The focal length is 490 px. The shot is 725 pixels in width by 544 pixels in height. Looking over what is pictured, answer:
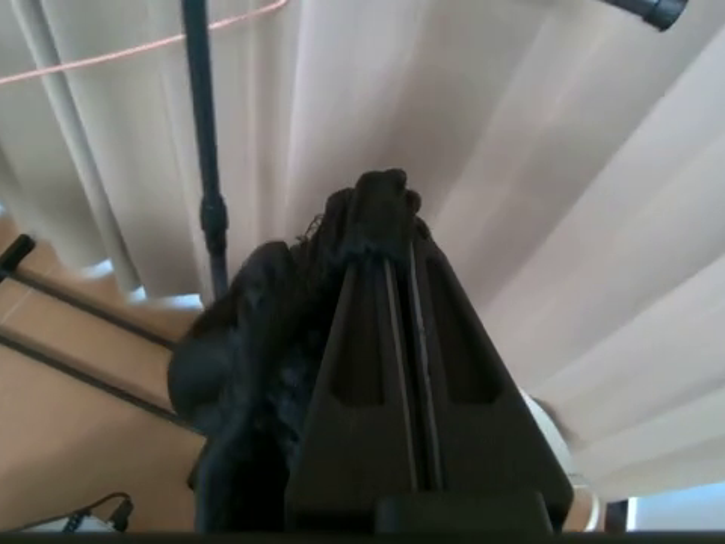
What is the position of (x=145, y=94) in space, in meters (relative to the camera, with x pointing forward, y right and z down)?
(0.813, -0.360, -0.296)

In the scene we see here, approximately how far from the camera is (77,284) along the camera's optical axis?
137.4 cm

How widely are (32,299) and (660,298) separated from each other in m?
1.47

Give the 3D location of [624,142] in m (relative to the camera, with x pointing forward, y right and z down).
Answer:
(0.530, 0.284, -0.140)

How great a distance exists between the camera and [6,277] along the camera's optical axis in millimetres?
1338

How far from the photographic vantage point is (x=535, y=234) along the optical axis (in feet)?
2.28

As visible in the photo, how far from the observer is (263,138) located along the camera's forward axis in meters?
0.83

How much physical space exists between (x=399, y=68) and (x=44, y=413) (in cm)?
116.2

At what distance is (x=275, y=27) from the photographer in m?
0.60

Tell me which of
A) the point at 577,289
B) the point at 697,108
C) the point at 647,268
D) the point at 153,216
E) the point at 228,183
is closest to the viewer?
the point at 697,108

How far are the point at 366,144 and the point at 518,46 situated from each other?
302 mm

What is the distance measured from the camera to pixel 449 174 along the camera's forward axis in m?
0.65

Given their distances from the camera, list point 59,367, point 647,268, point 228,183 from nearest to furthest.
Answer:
point 647,268 → point 228,183 → point 59,367

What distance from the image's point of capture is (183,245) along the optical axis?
117.6 cm

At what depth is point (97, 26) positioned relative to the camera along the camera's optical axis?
27.52 inches

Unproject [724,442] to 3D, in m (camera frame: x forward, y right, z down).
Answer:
(0.915, 0.679, 0.319)

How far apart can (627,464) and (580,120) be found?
36.19 inches

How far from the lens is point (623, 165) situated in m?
0.55

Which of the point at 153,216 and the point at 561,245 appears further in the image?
the point at 153,216

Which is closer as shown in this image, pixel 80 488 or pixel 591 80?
pixel 591 80

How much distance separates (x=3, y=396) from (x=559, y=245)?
130.0 cm

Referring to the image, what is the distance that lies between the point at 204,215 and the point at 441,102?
31.4 centimetres
